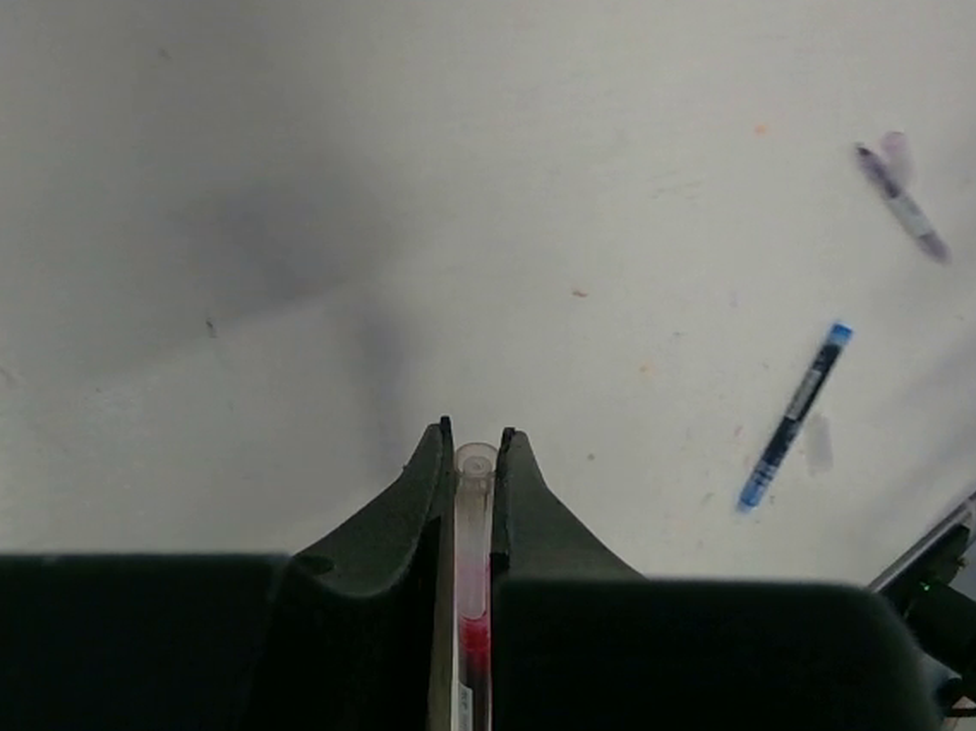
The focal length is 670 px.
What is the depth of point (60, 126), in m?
0.142
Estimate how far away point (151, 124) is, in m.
0.151
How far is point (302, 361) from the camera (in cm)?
19.3
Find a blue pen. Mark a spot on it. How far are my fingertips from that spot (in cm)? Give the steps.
Where the fingertips would meet: pixel (485, 443), depth ≈ 14.9 cm
Blue pen: pixel (841, 333), depth ≈ 36.9 cm
Ahead = object depth - fingertip depth = 36.9 - 14.9 = 22.0 cm
Right of the fingertips ≈ 18.8 cm
Down from the fingertips ≈ -3.4 cm
Straight-line distance = √(ahead² + right² + down²) = √(22.0² + 18.8² + (-3.4)²) = 29.1 cm
